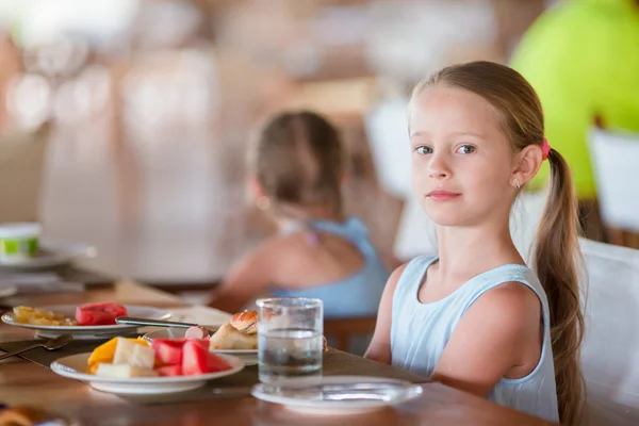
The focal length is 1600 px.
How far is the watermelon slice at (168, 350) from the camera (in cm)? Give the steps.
Edge pixels: (152, 342), (185, 342)
True span: about 3.5 cm
Span in pixels = 185 - 152 = 33 px
Depth = focal length * true span / span in pixels = 1600 * 3.5 / 33 = 169.7 cm
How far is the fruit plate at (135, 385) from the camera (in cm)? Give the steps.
Edge pixels: (49, 367), (244, 367)
True span: about 20.1 cm
Span in pixels = 244 - 49 = 195 px
Depth = focal length * true span / span in pixels = 1600 * 20.1 / 195 = 164.9 cm
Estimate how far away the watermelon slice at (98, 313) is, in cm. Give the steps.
Edge pixels: (75, 315), (126, 312)
True span: about 6.6 cm
Span in pixels = sqrt((126 - 75)^2 + (315 - 312)^2) = 51 px
Depth = focal length * true span / span in pixels = 1600 * 6.6 / 51 = 207.1 cm
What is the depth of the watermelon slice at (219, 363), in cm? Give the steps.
Edge pixels: (207, 365), (231, 365)
True span: about 2.5 cm
Span in pixels = 231 - 207 = 24 px
Depth = focal length * true span / span in pixels = 1600 * 2.5 / 24 = 166.7 cm
